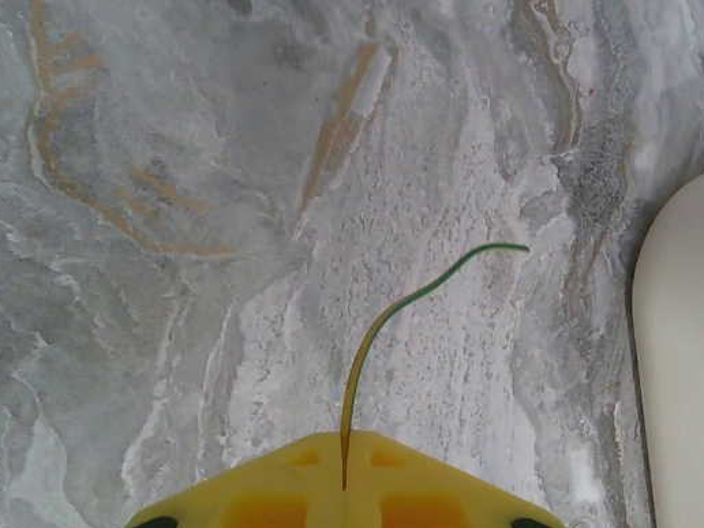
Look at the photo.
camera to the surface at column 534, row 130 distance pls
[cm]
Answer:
17.9
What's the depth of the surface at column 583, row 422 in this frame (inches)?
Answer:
8.7
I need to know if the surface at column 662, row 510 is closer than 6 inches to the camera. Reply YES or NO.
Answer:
NO
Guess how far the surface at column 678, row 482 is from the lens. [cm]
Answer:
22.7
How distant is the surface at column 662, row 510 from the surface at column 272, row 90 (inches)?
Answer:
9.9
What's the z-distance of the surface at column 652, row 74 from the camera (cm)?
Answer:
20.7
